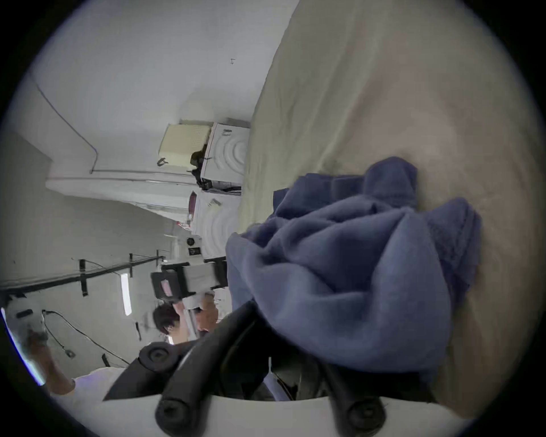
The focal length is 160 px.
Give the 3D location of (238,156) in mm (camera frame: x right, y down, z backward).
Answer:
(-283, -517, -1256)

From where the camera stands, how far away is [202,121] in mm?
1366

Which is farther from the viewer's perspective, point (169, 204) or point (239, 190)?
point (169, 204)

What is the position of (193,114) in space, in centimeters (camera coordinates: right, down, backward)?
(-77.4, -101.8, -123.8)

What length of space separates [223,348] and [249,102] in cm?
151.6

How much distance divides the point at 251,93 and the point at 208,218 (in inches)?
41.17

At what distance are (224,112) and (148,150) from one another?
58.20 inches

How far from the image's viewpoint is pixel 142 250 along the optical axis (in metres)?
4.883

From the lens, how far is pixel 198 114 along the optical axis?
1.251 meters

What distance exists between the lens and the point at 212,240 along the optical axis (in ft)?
3.683

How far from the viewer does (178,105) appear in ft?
3.589

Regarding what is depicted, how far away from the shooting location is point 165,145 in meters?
1.200

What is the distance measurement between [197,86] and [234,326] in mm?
1511

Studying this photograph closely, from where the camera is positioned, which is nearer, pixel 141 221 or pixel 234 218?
pixel 234 218

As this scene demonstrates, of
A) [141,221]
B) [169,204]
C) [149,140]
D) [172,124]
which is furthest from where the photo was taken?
[141,221]

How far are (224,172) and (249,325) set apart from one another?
1.268m

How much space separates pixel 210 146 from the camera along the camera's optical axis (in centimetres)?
120.4

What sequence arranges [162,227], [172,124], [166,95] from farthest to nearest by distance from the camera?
[162,227] → [172,124] → [166,95]

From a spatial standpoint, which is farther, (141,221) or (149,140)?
(141,221)

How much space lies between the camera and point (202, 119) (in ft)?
4.392

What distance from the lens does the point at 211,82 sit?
34.95 inches

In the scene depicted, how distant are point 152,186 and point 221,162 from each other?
138.6 cm

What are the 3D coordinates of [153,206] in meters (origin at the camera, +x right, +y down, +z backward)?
(-2.402, -0.240, -2.684)
